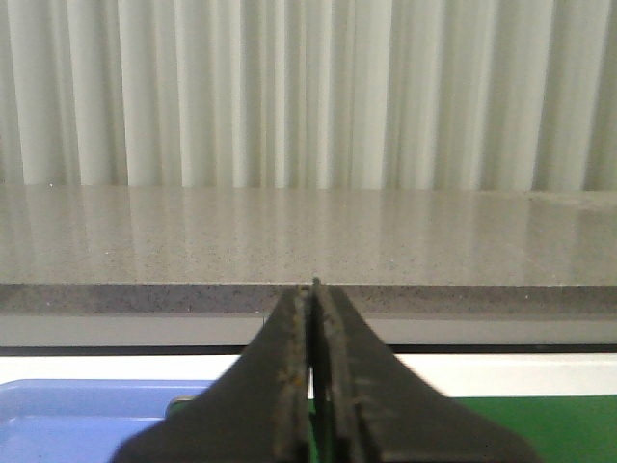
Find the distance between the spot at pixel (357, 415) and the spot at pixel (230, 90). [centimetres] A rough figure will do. 107cm
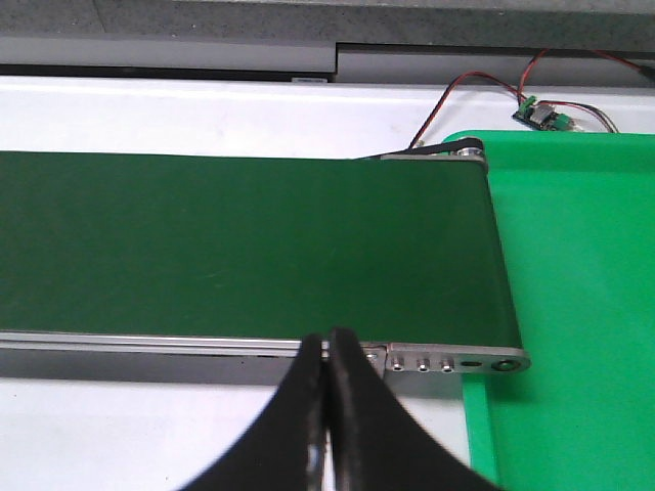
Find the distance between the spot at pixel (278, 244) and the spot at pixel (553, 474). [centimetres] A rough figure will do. 22cm
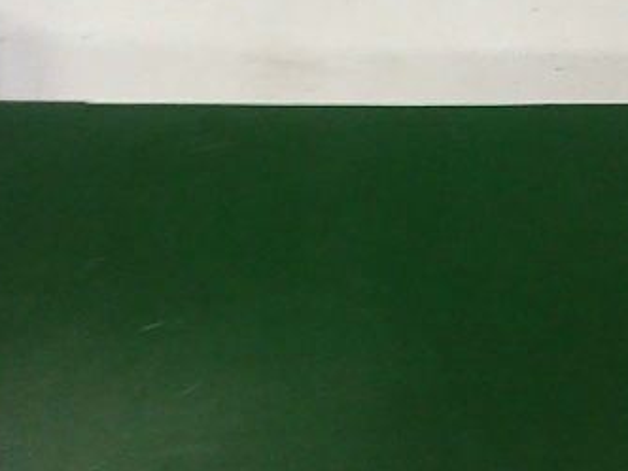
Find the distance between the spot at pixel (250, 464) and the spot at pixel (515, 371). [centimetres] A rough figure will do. 9cm
